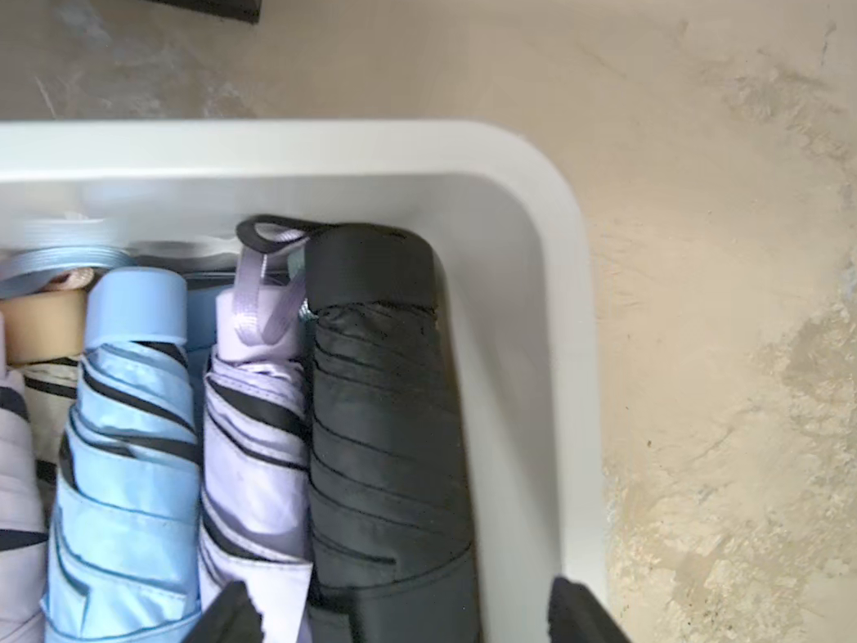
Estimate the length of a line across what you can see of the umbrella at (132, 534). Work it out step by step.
Physical size ~ 4.4 cm
Endpoints: (50, 529), (197, 538)
Apparent size = sqrt((197 - 50)**2 + (538 - 529)**2) = 147 px
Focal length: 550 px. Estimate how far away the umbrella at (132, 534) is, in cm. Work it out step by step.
Distance = focal length * physical size / apparent size = 550 * 4.4 / 147 = 16.5 cm
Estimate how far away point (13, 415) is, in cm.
17.8
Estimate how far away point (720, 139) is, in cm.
30.2
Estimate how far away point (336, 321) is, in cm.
17.7
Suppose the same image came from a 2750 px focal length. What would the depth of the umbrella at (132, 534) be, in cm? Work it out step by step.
Distance = focal length * physical size / apparent size = 2750 * 4.4 / 147 = 82.3 cm
